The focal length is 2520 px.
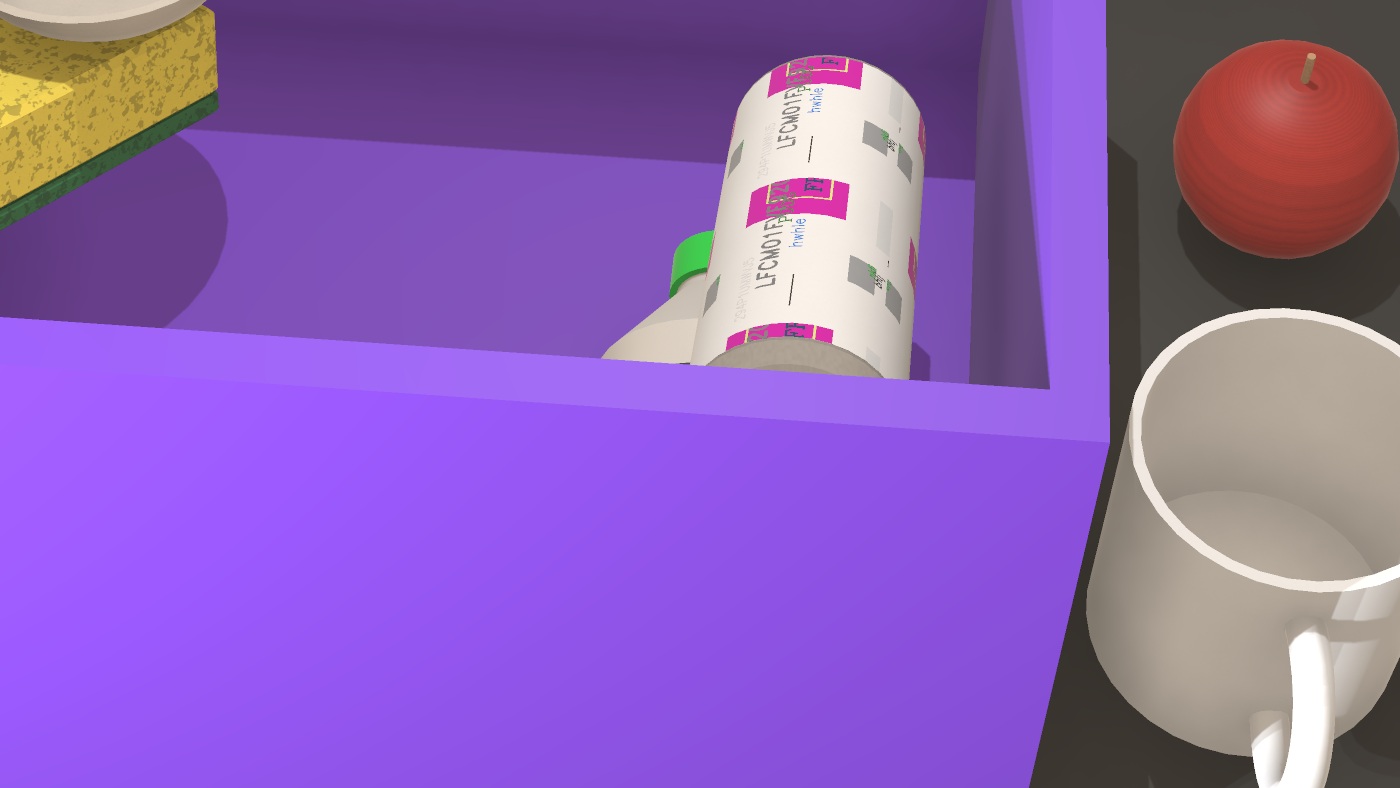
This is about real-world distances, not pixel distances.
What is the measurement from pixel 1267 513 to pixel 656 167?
0.21m

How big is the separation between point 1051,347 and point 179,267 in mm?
363

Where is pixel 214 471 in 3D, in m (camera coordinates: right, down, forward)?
(-0.095, 0.015, 0.491)

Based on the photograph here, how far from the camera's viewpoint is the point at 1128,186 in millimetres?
777

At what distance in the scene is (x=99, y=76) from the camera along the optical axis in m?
0.68

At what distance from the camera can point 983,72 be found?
77.0 cm

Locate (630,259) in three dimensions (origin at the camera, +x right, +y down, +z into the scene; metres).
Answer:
(-0.021, -0.040, 0.757)

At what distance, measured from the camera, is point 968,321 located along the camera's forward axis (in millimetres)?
744

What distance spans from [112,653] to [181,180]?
0.25m

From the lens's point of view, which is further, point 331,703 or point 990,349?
point 990,349

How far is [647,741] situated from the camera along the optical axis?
568 mm

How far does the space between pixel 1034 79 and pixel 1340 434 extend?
0.560 feet

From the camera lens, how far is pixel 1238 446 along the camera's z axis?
0.69 meters

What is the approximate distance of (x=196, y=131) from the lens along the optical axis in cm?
78.7

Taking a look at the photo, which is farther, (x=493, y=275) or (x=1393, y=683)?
(x=493, y=275)

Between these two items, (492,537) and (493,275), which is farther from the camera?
(493,275)

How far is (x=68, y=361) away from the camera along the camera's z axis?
0.47m
